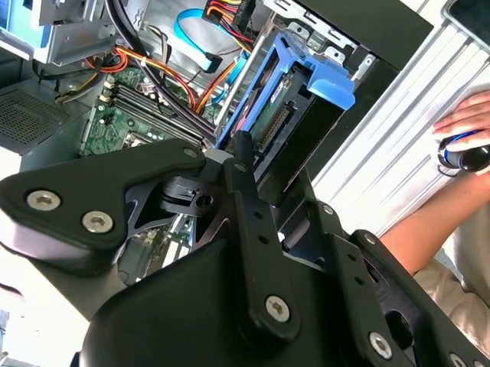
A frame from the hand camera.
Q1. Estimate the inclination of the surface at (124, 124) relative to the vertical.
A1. 86°

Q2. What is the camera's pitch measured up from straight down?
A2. 31°

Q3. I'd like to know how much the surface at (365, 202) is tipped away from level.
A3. 0°

